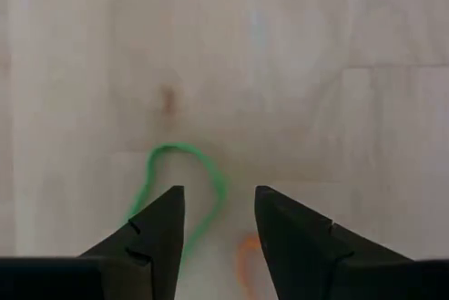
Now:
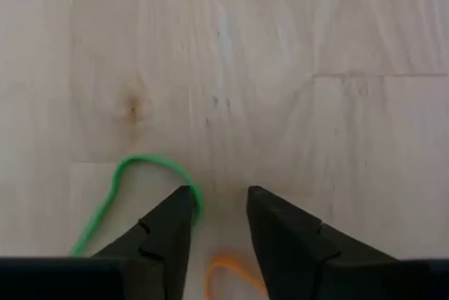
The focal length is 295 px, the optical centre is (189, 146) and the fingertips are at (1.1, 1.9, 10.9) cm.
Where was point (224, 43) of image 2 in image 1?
[255, 38]
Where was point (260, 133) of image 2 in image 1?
[288, 123]
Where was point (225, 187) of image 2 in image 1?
[253, 173]
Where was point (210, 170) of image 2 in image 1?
[240, 157]
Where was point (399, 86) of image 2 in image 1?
[429, 75]
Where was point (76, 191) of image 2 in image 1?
[117, 177]
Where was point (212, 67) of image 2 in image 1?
[243, 61]
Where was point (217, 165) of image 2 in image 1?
[247, 152]
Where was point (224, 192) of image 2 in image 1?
[253, 178]
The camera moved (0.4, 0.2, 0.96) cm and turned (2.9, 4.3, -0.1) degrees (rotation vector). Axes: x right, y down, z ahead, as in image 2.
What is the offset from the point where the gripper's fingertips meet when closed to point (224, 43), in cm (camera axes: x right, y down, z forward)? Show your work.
Match in image 1: (255, 38)
Lens distortion: small
Without the rotation = (255, 38) rotated by (-2.9, -4.3, 0.1) degrees = (231, 56)
Parallax in y = 56 − 43 = 13 px
Pixels from centre = 56 − 146 = -90 px
Depth = (focal length × move down − pixels from centre × move ahead) ÷ parallax = (295 × 0.2 − (-90) × 0.96) ÷ 13 = (59 − (-86.4)) ÷ 13 = 145.4 ÷ 13 = 11.2 cm
Right of the camera = (x − centre x) × depth ÷ focal length = (224 − 189) × 11.2 ÷ 295 = 1.3 cm
Down from the camera = (y − centre y) × depth ÷ focal length = (43 − 146) × 11.2 ÷ 295 = -3.9 cm
From the fingertips = (right, down, depth) − fingertips = (1.3, -3.9, 11.2) − (1.1, 1.9, 10.9) = (0.2, -5.8, 0.3) cm
Between the fingers? no
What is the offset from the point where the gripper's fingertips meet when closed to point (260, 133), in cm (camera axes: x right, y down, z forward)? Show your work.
Match in image 1: (288, 123)
Lens distortion: small
Without the rotation = (288, 123) rotated by (-2.9, -4.3, 0.1) degrees = (264, 138)
Parallax in y = 138 − 133 = 5 px, too small to triangulate
Depth ≈ 11.1 cm
Right of the camera = (x − centre x) × depth ÷ focal length = (260 − 189) × 11.1 ÷ 295 = 2.7 cm
Down from the camera = (y − centre y) × depth ÷ focal length = (133 − 146) × 11.1 ÷ 295 = -0.5 cm
From the fingertips = (right, down, depth) − fingertips = (2.7, -0.5, 11.1) − (1.1, 1.9, 10.9) = (1.6, -2.4, 0.2) cm
Between the fingers? no
